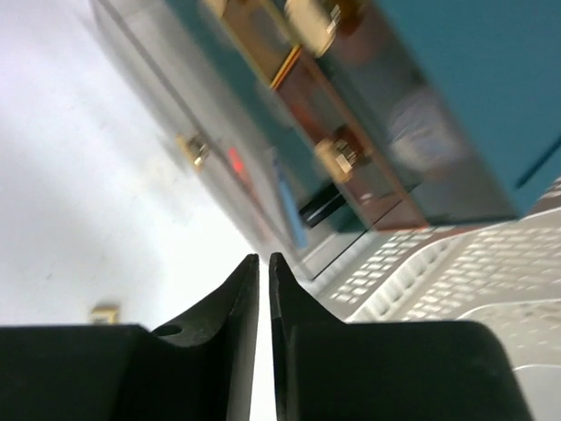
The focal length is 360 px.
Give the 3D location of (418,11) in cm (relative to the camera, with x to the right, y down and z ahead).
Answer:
(7.4, -10.7, 19.4)

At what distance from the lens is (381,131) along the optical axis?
0.818ft

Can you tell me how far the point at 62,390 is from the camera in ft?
0.10

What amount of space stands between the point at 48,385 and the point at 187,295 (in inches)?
13.73

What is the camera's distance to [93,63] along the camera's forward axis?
0.36m

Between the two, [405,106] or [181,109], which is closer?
[405,106]

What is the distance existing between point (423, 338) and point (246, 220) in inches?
14.21

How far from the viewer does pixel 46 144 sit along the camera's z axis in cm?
33.9

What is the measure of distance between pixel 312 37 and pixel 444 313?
30.5 centimetres

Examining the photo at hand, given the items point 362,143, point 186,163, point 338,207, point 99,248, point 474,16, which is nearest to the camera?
point 474,16

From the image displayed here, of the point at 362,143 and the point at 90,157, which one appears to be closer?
the point at 362,143

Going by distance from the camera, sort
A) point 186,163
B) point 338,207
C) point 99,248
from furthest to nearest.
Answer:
point 338,207
point 186,163
point 99,248

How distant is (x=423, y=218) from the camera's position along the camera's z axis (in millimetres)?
269

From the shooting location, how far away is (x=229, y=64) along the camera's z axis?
40.0 cm

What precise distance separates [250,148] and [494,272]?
296mm

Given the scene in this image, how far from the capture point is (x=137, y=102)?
1.210 ft

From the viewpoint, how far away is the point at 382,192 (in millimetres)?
290

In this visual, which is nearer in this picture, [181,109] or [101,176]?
[101,176]

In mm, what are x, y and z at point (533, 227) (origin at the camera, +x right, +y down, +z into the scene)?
(284, 19, 401)

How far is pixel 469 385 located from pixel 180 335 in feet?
0.17

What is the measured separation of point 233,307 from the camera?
0.09 metres

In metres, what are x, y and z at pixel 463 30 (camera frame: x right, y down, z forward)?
(0.103, -0.101, 0.203)

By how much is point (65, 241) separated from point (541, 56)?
40.0 centimetres
